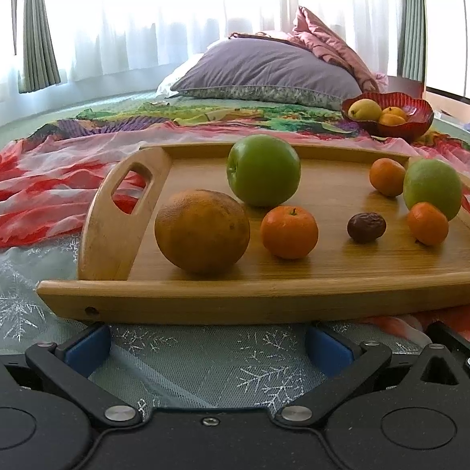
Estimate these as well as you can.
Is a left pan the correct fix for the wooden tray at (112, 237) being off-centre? yes
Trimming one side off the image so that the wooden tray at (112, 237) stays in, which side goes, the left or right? right
